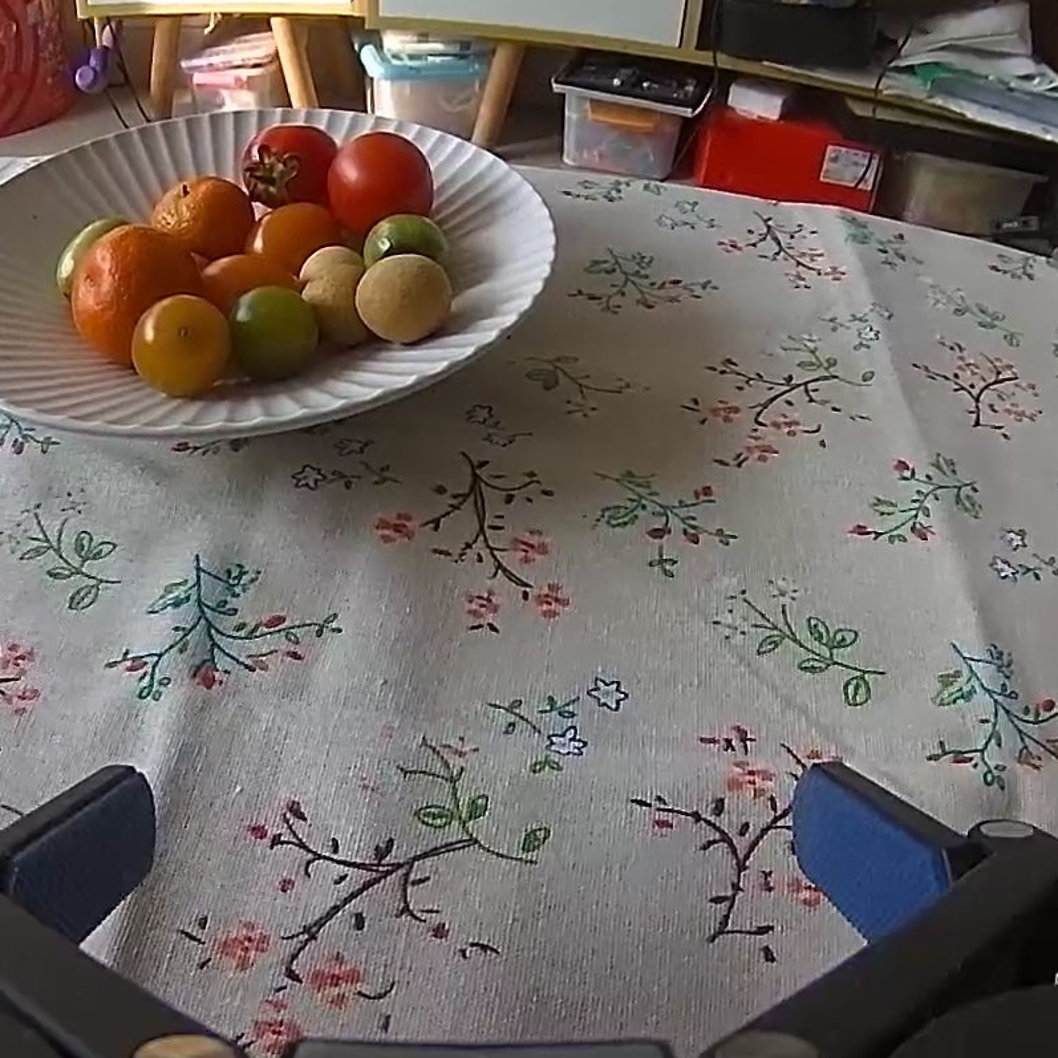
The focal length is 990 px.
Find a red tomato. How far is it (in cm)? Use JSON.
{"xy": [381, 175], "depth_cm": 30.7}
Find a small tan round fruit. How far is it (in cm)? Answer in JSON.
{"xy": [402, 296], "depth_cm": 26.6}
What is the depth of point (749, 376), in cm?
31.7
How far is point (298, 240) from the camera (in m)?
0.31
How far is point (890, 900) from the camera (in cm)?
10.1
